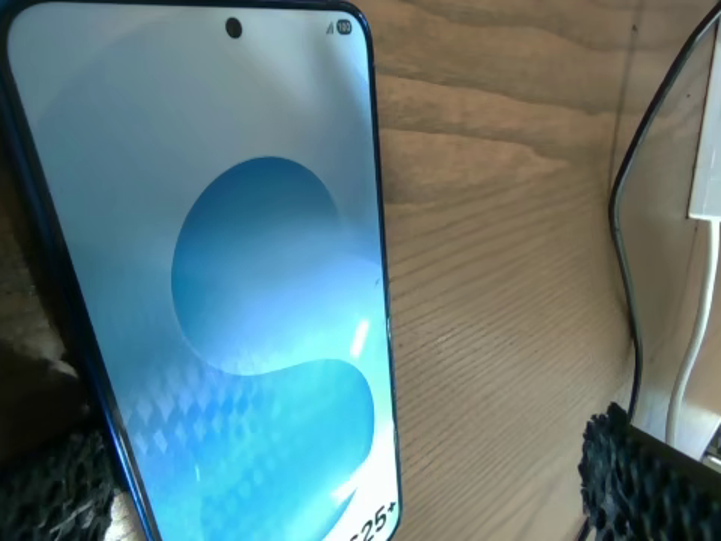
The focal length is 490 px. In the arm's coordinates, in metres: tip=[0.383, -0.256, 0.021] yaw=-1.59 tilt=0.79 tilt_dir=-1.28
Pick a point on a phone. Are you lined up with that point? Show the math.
Phone: pixel (188, 110)
Spot straight below the gripper: (272, 396)
Error right in the image ≈ -0.015 m
Error up in the image ≈ 0.063 m
Image right, in the arm's axes = (cos(yaw), sin(yaw)) = (cos(-1.59), sin(-1.59)) = (-0.019, -1.000)
Image up, in the arm's axes = (-sin(yaw), cos(yaw)) = (1.000, -0.019)
Move = error right × image right + error up × image up = -0.015 × (-0.019, -1.000) + 0.063 × (1.000, -0.019) = (0.063, 0.014) m
Target = tip + move = (0.383, -0.256) + (0.063, 0.014) = (0.446, -0.242) m
Distance to move = √(0.063² + 0.014²) = 0.065 m
Lined up (within 0.02 m)? 0.065 ≥ 0.02, so no
